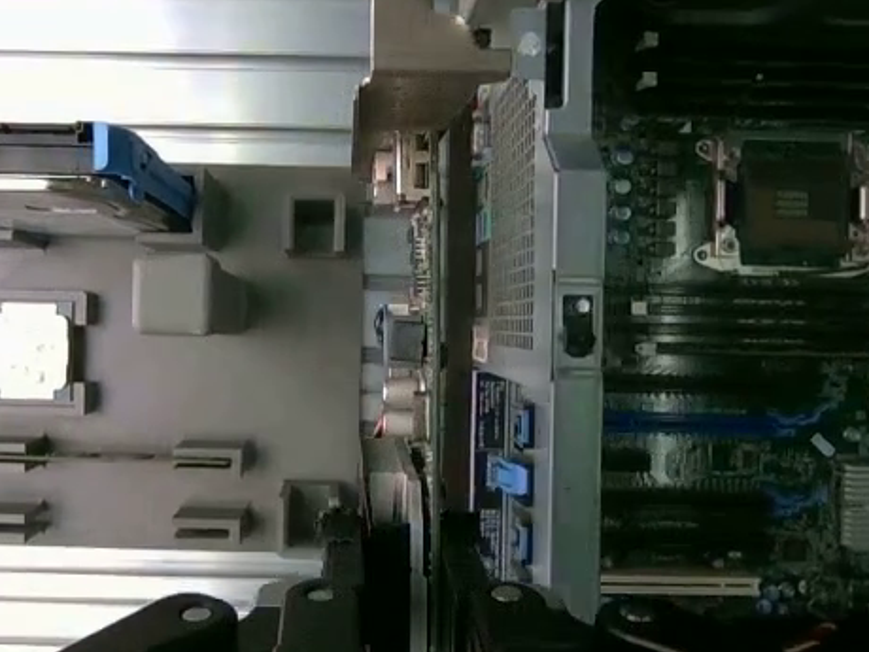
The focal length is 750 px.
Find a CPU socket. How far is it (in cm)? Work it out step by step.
Pixel: (794, 193)
Opposite edges: (785, 273), (788, 134)
Size in pixels = sqrt((788 - 785)^2 + (273 - 134)^2) = 139 px
Actual size: about 7.3 cm
Depth = focal length * actual size / size in pixels = 750 * 7.3 / 139 = 39.4 cm
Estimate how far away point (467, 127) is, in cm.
38.7
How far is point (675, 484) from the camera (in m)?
0.388
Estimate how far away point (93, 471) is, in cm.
40.2
